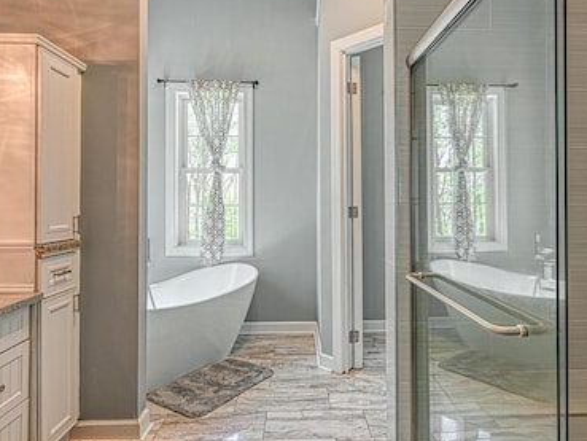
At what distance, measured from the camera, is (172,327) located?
353cm

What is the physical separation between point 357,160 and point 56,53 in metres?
1.95

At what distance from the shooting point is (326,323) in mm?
3874

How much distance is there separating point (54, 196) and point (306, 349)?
2.55 meters

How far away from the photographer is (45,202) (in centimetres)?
234

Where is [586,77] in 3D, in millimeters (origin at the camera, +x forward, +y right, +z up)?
(1934, 1063, 520)

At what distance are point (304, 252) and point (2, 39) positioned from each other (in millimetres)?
3160

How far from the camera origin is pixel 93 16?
2698mm

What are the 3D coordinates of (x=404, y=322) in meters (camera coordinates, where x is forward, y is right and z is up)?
(2.10, 0.43, -0.39)

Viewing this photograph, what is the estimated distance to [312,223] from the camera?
4935mm

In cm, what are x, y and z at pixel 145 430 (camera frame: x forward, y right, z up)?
(278, -73, -103)

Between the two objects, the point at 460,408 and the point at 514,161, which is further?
the point at 460,408

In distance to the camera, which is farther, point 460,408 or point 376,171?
point 376,171

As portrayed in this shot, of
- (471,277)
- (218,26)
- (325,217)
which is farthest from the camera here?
(218,26)

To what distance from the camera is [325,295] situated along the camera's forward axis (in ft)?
12.9

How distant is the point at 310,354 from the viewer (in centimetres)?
427

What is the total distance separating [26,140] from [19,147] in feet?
0.12

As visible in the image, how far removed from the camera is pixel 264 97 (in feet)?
16.1

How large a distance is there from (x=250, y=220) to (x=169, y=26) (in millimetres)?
1866

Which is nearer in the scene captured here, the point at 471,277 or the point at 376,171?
the point at 471,277

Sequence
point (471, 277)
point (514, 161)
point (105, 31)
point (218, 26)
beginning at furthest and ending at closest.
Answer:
point (218, 26) → point (105, 31) → point (471, 277) → point (514, 161)

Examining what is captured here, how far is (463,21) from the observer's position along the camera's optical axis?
5.11ft

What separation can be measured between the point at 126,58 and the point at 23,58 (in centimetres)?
55
